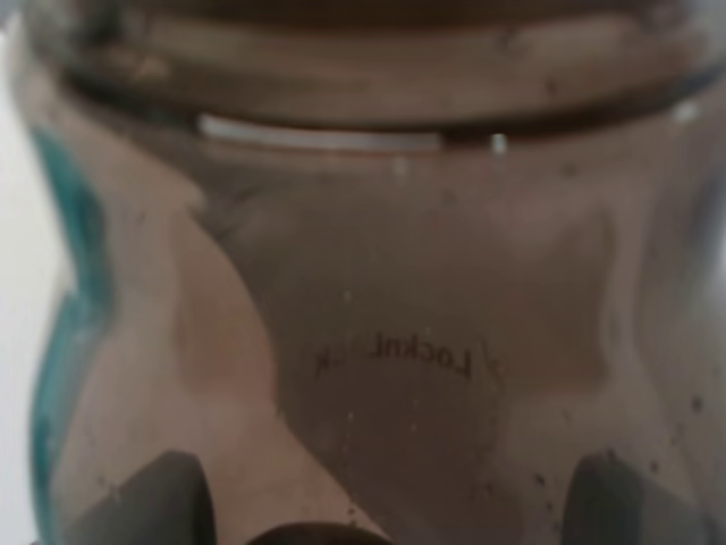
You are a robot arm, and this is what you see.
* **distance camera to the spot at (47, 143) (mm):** 314
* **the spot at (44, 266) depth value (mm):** 294
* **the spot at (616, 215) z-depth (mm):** 311
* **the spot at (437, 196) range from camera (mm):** 305
